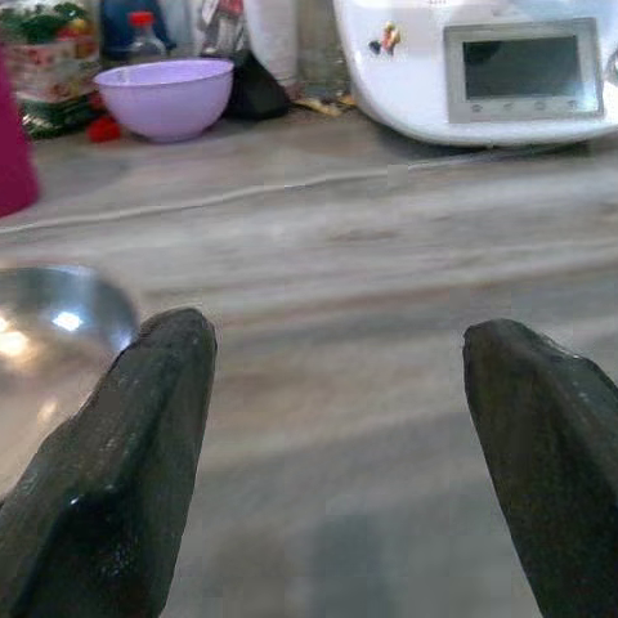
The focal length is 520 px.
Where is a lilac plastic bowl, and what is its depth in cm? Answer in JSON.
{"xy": [164, 97], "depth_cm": 48.7}
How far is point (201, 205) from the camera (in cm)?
38.3
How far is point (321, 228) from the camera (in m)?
0.339
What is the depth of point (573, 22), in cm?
41.8
